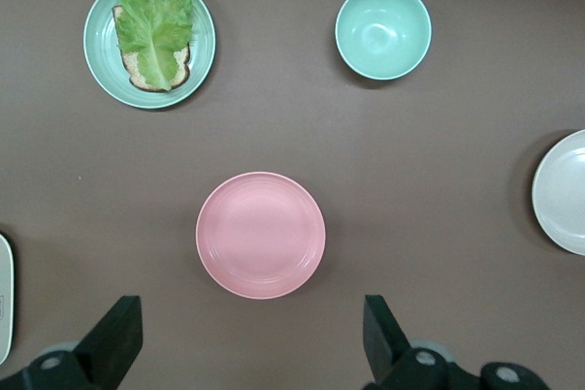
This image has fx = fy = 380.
**Question:** my fingertips and the pink plate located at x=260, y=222: how far apart?
A) 156 millimeters
B) 259 millimeters
C) 94 millimeters
D) 430 millimeters
**Answer:** D) 430 millimeters

